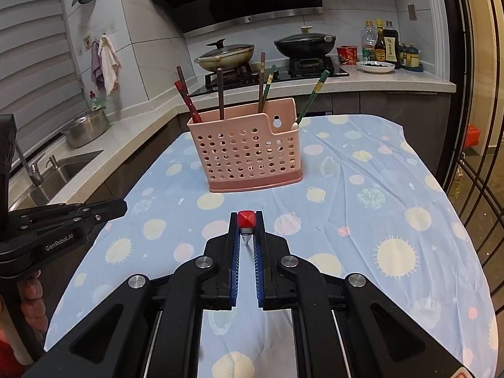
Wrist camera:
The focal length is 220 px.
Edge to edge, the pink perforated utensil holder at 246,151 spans 18.0 cm.
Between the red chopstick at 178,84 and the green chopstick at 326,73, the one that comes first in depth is the green chopstick.
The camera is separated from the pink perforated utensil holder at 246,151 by 37.4 cm.
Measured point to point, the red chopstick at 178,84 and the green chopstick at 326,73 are 26.6 cm apart.
